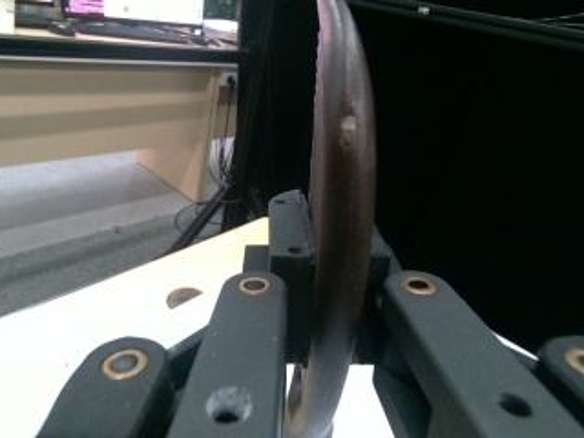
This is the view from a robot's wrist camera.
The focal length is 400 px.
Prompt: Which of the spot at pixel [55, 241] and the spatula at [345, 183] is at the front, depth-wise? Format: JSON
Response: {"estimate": "spatula at [345, 183]"}

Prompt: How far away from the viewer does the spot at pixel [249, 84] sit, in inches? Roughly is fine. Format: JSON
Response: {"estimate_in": 55}

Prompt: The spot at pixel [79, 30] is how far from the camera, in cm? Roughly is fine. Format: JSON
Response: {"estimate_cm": 132}

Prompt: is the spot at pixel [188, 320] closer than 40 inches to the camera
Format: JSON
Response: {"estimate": true}

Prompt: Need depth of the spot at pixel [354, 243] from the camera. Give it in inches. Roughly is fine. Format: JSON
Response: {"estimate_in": 3}

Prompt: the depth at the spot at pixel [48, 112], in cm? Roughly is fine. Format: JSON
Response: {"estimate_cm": 129}

